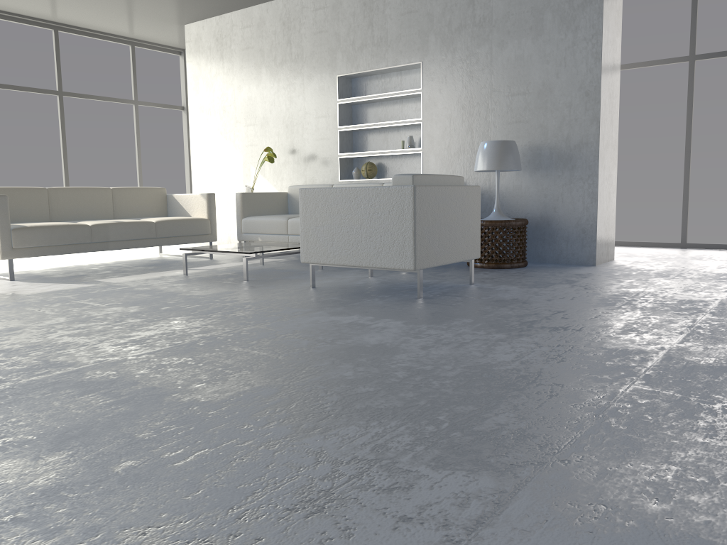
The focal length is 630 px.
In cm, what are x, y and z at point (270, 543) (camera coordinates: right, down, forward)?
(-15, 43, 100)

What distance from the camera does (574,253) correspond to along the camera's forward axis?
15.6ft

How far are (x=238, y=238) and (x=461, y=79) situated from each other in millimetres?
2410

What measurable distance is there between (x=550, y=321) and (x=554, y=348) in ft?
1.59

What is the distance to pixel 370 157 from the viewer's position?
6052mm

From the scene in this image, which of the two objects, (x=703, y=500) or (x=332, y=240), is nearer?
(x=703, y=500)

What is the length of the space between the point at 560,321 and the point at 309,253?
5.08ft

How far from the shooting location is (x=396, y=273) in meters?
4.41

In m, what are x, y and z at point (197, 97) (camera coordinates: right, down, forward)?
(-1.89, -1.98, 7.14)

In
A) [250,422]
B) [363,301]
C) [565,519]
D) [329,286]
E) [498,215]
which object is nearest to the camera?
[565,519]

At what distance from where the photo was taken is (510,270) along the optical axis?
14.7 feet

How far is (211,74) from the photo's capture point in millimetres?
6959

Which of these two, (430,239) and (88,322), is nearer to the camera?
(88,322)

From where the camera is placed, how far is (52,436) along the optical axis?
147 cm

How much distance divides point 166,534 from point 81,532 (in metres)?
0.14

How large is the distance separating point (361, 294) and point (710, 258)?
320 centimetres

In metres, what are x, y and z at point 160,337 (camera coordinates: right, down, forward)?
(-0.81, 0.26, 2.49)

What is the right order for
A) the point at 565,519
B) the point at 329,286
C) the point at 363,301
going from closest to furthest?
the point at 565,519, the point at 363,301, the point at 329,286

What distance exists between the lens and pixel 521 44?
4.83 metres

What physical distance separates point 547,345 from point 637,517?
1.22 meters

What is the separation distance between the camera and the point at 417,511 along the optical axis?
109 cm

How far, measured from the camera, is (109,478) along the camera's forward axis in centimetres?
124

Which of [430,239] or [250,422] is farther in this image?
[430,239]
